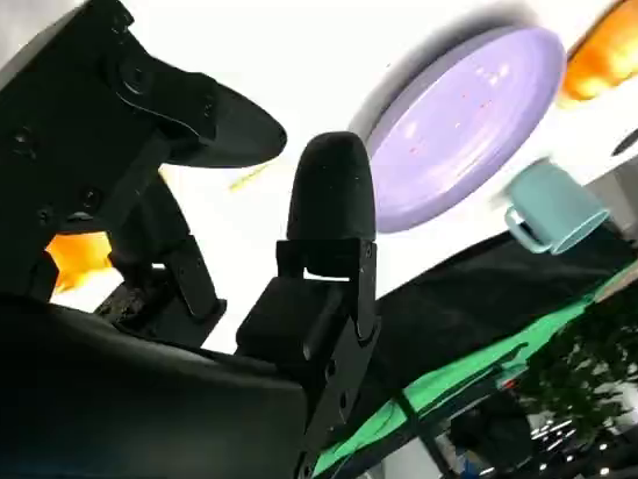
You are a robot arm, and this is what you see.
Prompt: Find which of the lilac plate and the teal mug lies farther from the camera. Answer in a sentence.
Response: Out of the lilac plate and the teal mug, the one further from the camera is the teal mug.

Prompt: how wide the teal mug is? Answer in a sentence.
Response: A gripper closing on the teal mug needs an opening of about 11.6 centimeters.

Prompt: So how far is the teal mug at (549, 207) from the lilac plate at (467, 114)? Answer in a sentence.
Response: The actual distance between the teal mug and the lilac plate is close to 22.2 centimeters.

